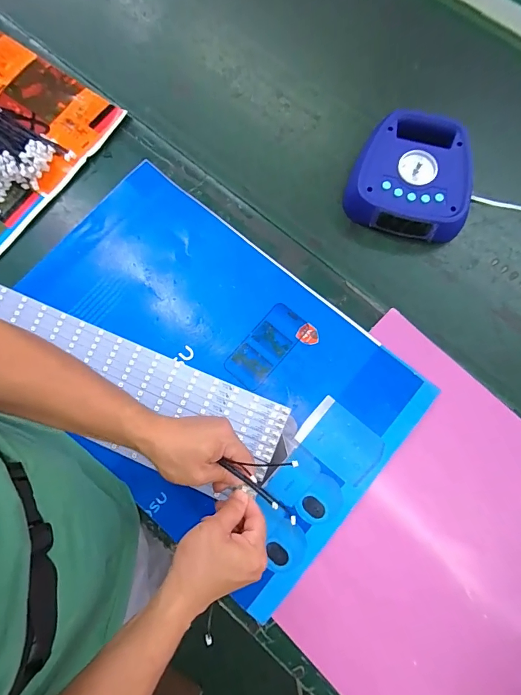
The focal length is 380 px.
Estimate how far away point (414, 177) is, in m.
0.502
